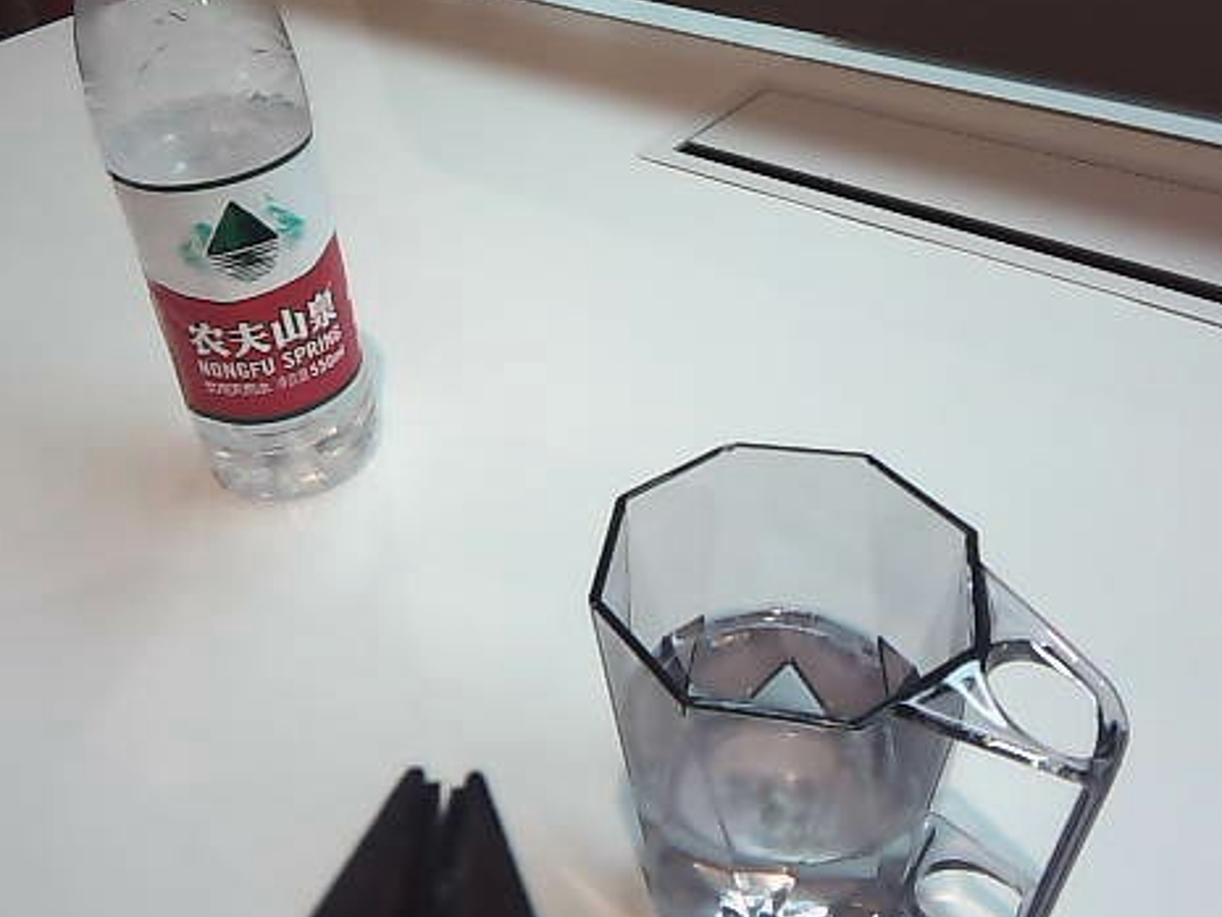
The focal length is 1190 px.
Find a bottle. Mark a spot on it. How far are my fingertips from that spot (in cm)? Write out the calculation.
Where the fingertips would meet: at (450, 824), depth: about 9.6 cm
Bottle: at (187, 61), depth: about 33.9 cm
Ahead = object depth - fingertip depth = 33.9 - 9.6 = 24.3 cm
Right of the fingertips: about -9.7 cm
Down from the fingertips: about -12.1 cm
Straight-line distance = sqrt(ahead^2 + right^2 + down^2) = sqrt(24.3^2 + (-9.7)^2 + (-12.1)^2) = 28.8 cm
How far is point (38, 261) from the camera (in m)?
0.59
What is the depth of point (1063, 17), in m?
0.60
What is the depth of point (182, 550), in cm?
41.3
